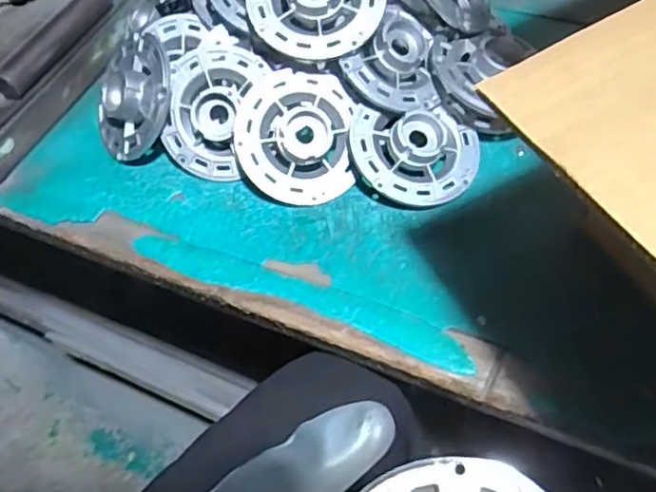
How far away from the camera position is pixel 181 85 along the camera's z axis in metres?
0.538

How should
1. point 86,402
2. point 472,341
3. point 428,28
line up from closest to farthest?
point 472,341
point 428,28
point 86,402

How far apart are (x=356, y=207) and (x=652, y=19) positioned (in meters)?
0.270

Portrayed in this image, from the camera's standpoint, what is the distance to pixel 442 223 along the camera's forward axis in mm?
506

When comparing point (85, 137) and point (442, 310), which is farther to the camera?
point (85, 137)

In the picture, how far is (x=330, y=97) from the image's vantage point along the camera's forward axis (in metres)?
0.529

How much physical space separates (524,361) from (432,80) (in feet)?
0.809

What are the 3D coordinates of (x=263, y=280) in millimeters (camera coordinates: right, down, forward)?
(-50, 27, 493)

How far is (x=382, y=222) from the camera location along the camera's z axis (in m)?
0.513

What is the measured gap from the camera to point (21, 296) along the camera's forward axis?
3.510 feet

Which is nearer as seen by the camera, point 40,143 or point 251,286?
point 251,286

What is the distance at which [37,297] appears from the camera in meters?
1.069

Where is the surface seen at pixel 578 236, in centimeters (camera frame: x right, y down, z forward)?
(18.8, -0.7, 47.4)

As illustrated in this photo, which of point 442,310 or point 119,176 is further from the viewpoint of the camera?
point 119,176

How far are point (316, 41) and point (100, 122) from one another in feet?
0.749

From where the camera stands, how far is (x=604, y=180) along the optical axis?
0.249 meters

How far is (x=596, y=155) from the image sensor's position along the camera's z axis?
261mm

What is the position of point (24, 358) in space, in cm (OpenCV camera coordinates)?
(-61.1, 22.7, 127.1)

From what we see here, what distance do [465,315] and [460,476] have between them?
0.210m

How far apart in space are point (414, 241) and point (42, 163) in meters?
0.351

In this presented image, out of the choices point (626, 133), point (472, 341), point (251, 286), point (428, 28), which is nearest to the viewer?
point (626, 133)

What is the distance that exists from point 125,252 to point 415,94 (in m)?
0.274

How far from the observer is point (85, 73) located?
63.0 cm
